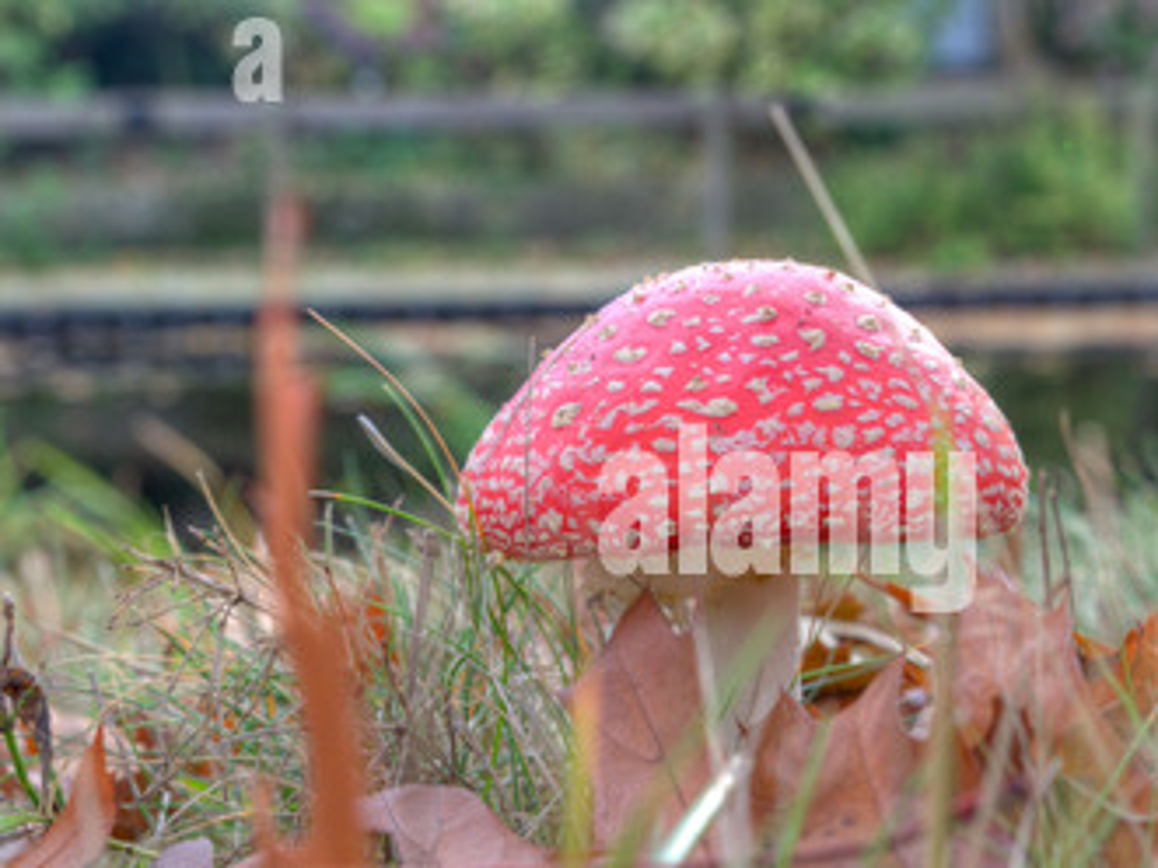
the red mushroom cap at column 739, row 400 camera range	53.6 cm
